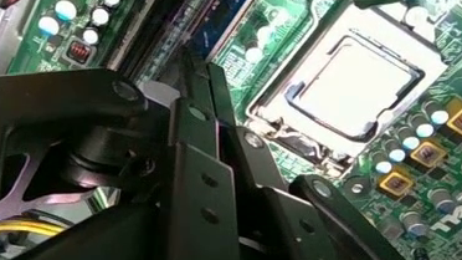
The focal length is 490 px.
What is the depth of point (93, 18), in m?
0.176
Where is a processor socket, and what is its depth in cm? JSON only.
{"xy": [363, 69], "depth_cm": 18.1}
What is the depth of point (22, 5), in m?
0.198
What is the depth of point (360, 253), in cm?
10.4
